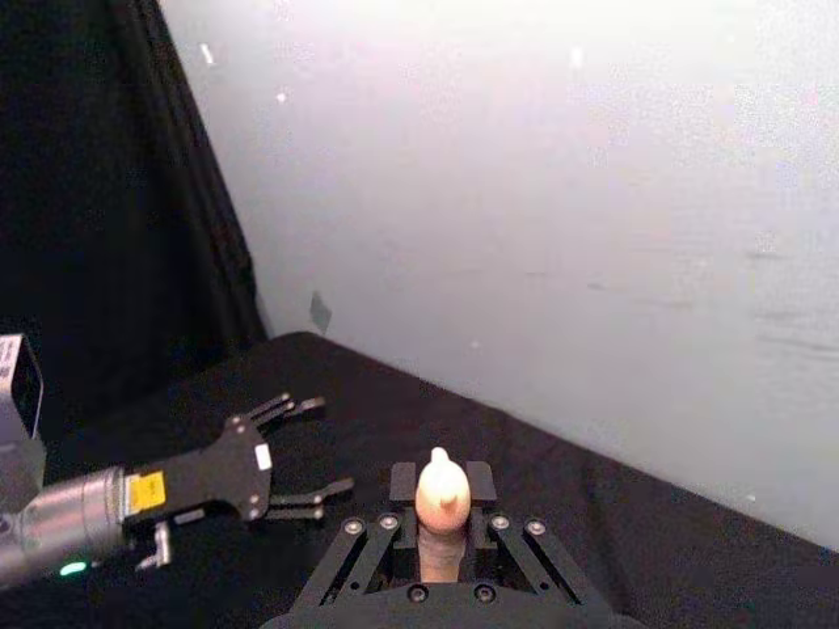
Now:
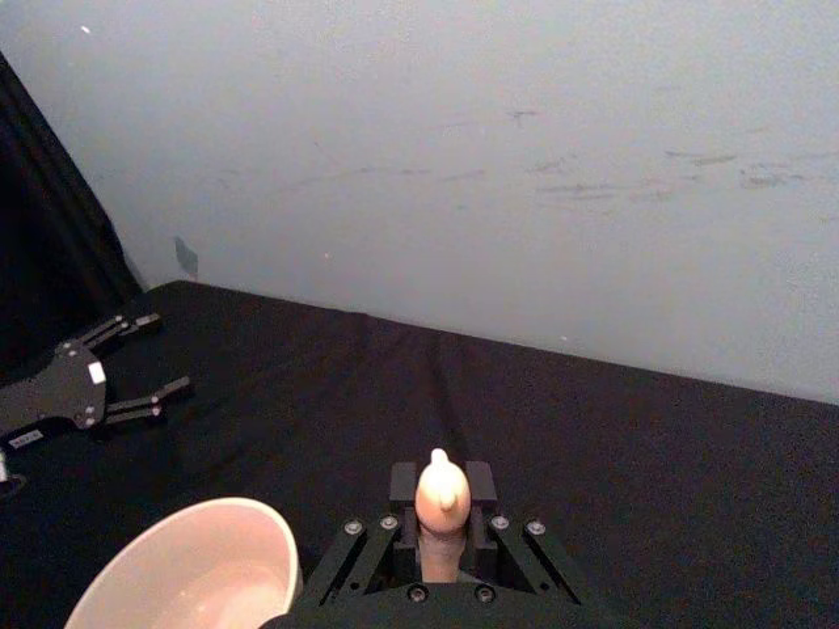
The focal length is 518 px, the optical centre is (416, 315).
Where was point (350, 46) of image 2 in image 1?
[562, 153]
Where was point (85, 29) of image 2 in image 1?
[281, 98]
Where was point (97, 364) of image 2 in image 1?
[264, 448]
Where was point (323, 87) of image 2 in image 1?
[518, 185]
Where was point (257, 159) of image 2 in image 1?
[422, 238]
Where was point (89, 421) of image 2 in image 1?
[253, 512]
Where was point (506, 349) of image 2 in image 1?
[676, 494]
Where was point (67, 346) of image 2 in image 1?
[236, 420]
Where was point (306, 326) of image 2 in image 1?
[439, 413]
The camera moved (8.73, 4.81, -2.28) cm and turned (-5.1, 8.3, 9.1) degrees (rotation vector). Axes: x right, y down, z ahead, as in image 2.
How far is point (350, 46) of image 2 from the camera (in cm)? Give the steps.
Match in image 1: (562, 153)
Lens distortion: small
With the camera's turn undone = (562, 153) rotated by (5.1, -8.3, -9.1) degrees = (456, 90)
Disparity in x = 456 - 350 = 106 px
Pixels from centre = 456 - 416 = 40 px
Depth = (focal length × move right - pixels from centre × move ahead) / disparity = (518 × 8.73 - 40 × (-2.28)) / 106 = (4522.14 - (-91.2)) / 106 = 4613.34 / 106 = 43.5 cm
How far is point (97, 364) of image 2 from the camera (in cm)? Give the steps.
Match in image 1: (264, 448)
Lens distortion: small
With the camera's turn undone = (264, 448) rotated by (5.1, -8.3, -9.1) degrees = (203, 434)
Disparity in x = 203 - 97 = 106 px
Pixels from centre = 203 - 416 = -213 px
Depth = (focal length × move right - pixels from centre × move ahead) / disparity = (518 × 8.73 - (-213) × (-2.28)) / 106 = (4522.14 - 485.64) / 106 = 4036.5 / 106 = 38.1 cm
